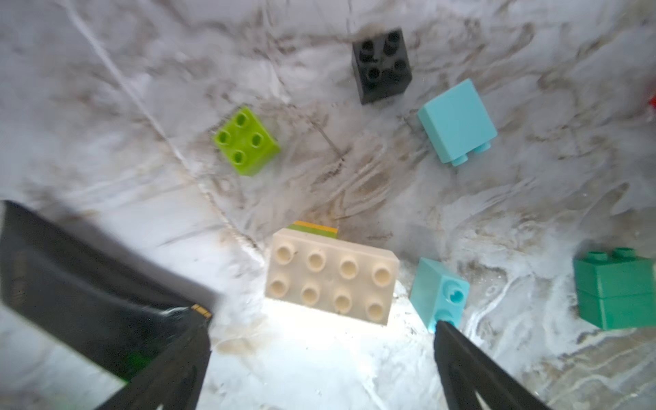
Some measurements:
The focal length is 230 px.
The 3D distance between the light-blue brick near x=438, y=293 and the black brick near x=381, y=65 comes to 5.2 in.
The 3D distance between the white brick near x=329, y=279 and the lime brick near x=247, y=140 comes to 4.0 in.
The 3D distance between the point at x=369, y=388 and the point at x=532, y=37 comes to 10.2 in.
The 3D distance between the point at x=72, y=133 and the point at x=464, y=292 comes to 12.0 in.
